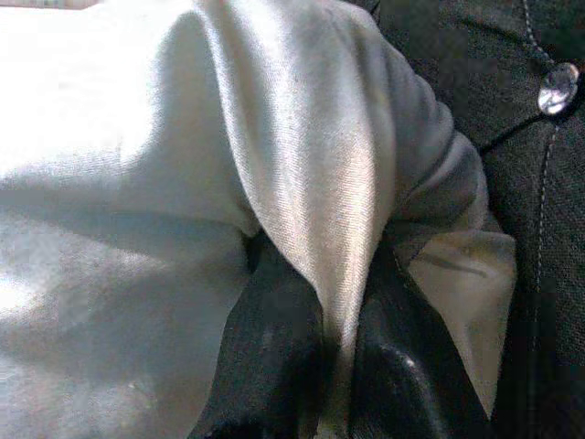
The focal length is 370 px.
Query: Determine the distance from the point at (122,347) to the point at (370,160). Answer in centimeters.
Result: 6
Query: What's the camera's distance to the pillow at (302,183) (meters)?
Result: 0.07
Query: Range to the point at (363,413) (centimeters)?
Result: 6
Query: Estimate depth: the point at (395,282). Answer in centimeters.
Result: 6
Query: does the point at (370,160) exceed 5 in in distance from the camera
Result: No
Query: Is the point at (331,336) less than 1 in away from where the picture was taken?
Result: No
